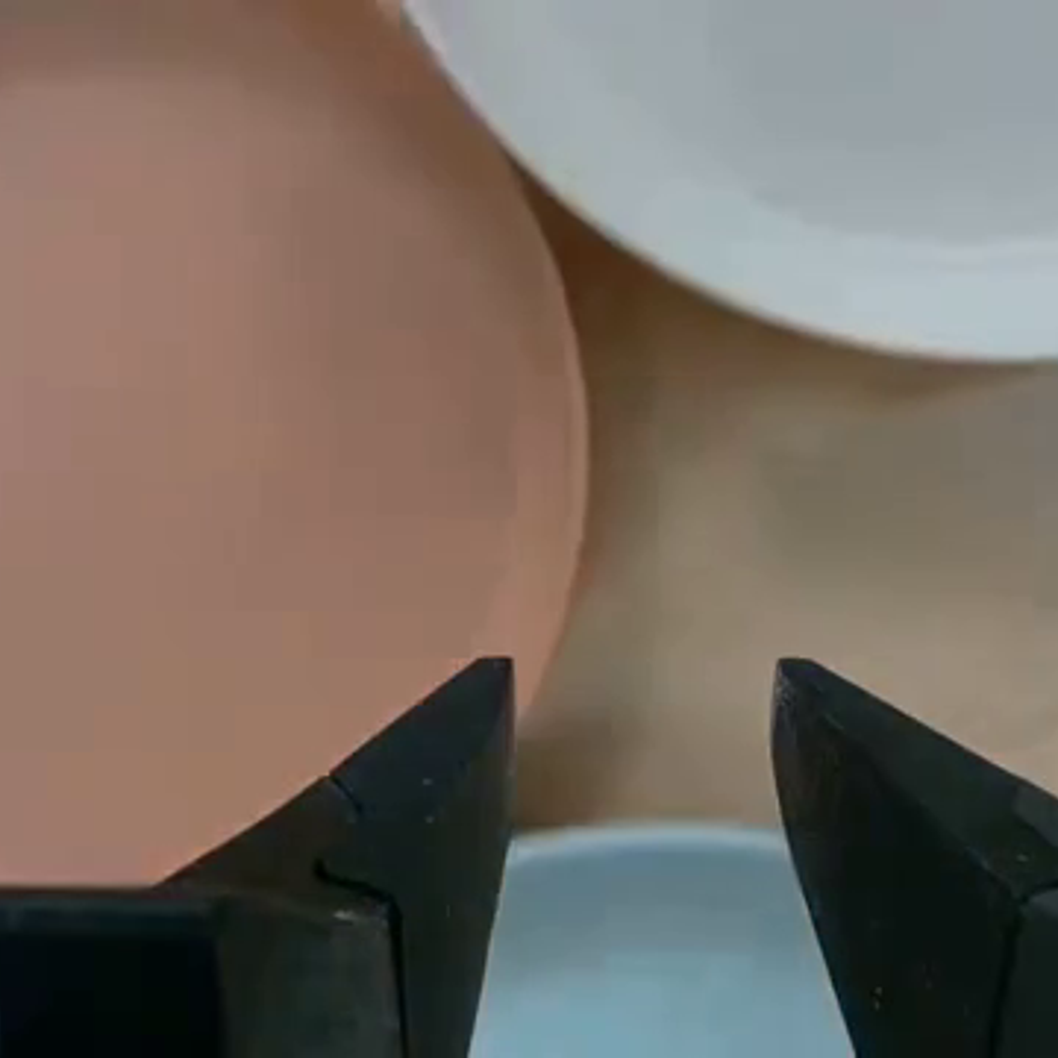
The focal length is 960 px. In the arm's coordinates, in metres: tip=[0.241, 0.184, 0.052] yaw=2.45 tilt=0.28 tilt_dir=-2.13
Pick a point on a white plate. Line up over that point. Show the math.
White plate: pixel (959, 177)
Where the gripper would land: (642, 617)
Error right in the image ≈ 0.056 m
Error up in the image ≈ 0.077 m
Image right, in the arm's axes = (cos(yaw), sin(yaw)) = (cos(2.45), sin(2.45)) = (-0.770, 0.638)
Image up, in the arm's axes = (-sin(yaw), cos(yaw)) = (-0.638, -0.770)
Move = error right × image right + error up × image up = 0.056 × (-0.770, 0.638) + 0.077 × (-0.638, -0.770) = (-0.092, -0.024) m
Target = tip + move = (0.241, 0.184) + (-0.092, -0.024) = (0.149, 0.160) m
Distance to move = √((-0.092)² + (-0.024)²) = 0.095 m
Lined up to begin with (within 0.02 m)? 0.095 ≥ 0.02, so no
